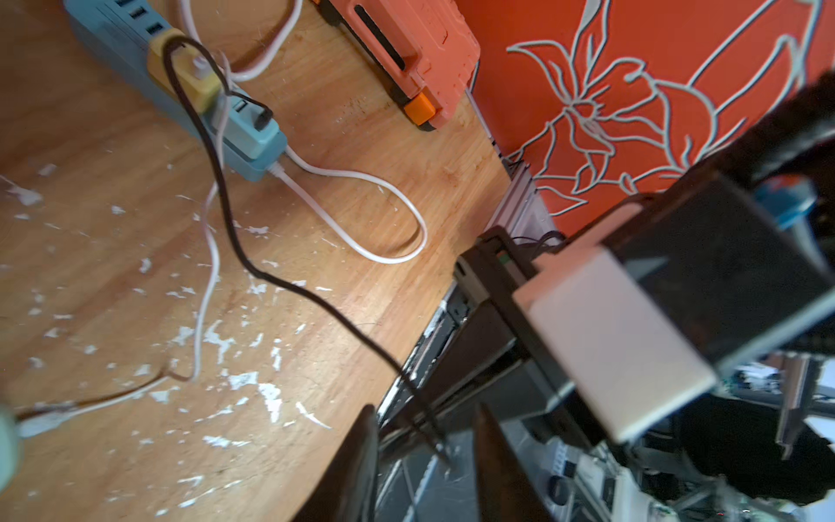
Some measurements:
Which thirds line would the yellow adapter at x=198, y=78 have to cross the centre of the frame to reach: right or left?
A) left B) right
B
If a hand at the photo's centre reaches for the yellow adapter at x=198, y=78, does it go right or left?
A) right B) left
B
